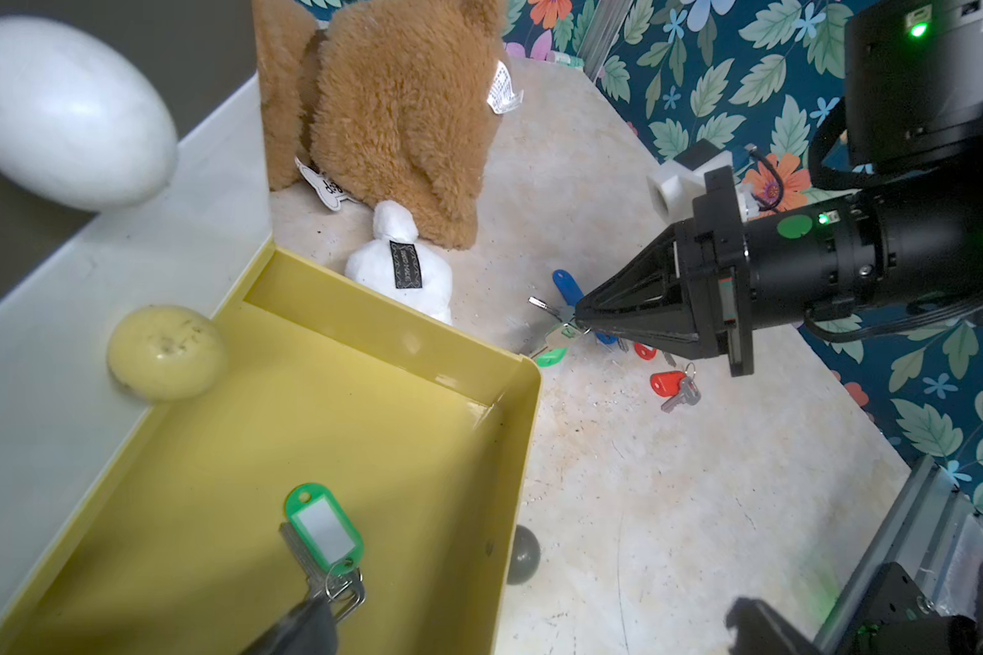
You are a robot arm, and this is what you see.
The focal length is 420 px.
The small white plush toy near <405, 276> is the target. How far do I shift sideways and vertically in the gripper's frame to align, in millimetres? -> In gripper coordinates, pointing the fingers straight at the small white plush toy near <405, 276> calls for a shift of 87 millimetres left and 21 millimetres up.
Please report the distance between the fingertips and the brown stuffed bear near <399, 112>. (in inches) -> 11.7 inches in a straight line.
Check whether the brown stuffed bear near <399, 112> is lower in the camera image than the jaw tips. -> No.
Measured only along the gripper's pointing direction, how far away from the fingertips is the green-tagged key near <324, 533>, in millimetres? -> It's 95 millimetres.
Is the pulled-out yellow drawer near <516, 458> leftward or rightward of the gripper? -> Left, that's it.
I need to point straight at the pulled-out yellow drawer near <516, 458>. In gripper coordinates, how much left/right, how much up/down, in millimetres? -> It's 13 millimetres left and 54 millimetres down in the gripper's frame.
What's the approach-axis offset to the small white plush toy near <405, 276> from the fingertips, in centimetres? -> I'd say 21.1 centimetres.
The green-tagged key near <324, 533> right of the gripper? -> No.
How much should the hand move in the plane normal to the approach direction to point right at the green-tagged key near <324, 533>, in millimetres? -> Aligning the claw with the green-tagged key near <324, 533> in the gripper frame takes 107 millimetres left and 71 millimetres down.
